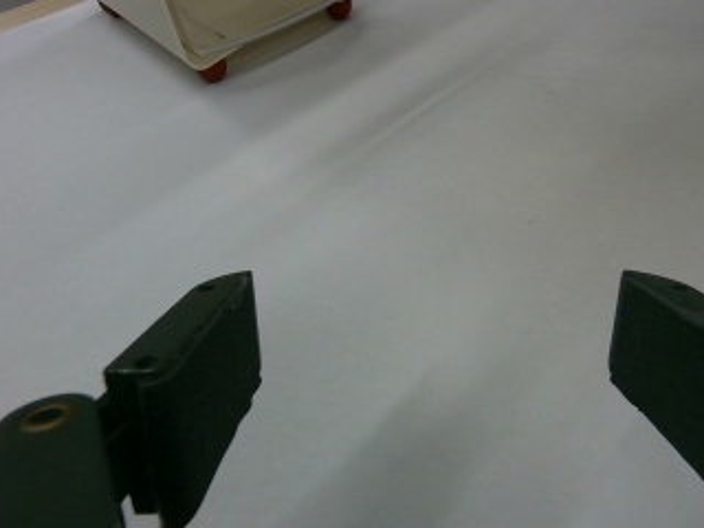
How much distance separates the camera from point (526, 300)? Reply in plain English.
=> Point (526, 300) is at a depth of 0.168 meters.
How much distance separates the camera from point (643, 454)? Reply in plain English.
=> Point (643, 454) is at a depth of 0.131 meters.
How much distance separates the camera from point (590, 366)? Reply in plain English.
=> Point (590, 366) is at a depth of 0.149 meters.
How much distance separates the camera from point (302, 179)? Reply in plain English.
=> Point (302, 179) is at a depth of 0.221 meters.
